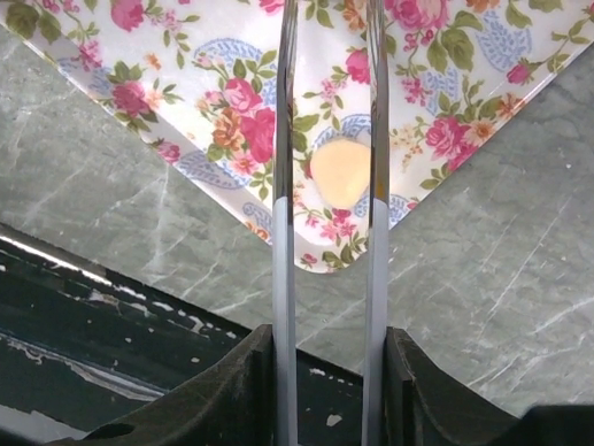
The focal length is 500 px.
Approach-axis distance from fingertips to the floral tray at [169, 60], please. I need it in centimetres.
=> about 14.1 centimetres
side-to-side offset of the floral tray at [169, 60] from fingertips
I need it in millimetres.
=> left: 79 millimetres
